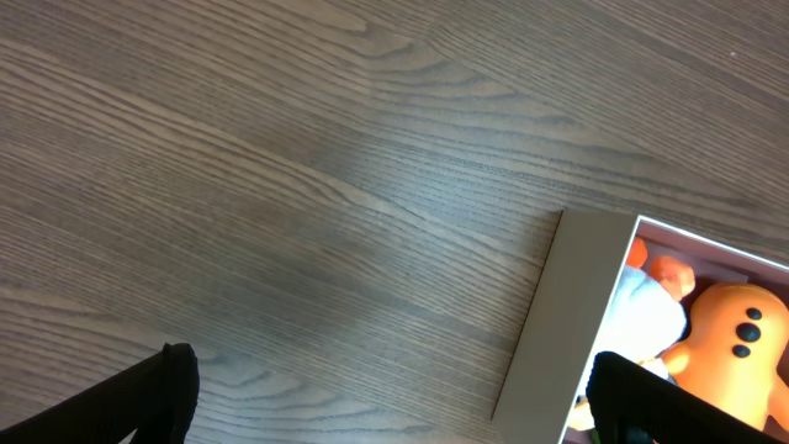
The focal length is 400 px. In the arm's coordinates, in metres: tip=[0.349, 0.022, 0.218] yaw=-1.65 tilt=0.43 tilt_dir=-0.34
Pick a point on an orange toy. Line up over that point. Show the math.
Orange toy: pixel (721, 363)
Spot straight below the gripper: (361, 254)
Gap right in the image ≈ 0.271 m
Gap up in the image ≈ -0.076 m
Image right, in the arm's axes = (cos(yaw), sin(yaw)) = (cos(-1.65), sin(-1.65)) = (-0.079, -0.997)
Image up, in the arm's axes = (-sin(yaw), cos(yaw)) = (0.997, -0.079)
Move = gap right × image right + gap up × image up = 0.271 × (-0.079, -0.997) + (-0.076) × (0.997, -0.079) = (-0.097, -0.264) m
Goal = tip + move = (0.349, 0.022) + (-0.097, -0.264) = (0.252, -0.242) m
Length of the move = √((-0.097)² + (-0.264)²) = 0.281 m
Lined up before the move (within 0.02 m)? 0.281 ≥ 0.02, so no
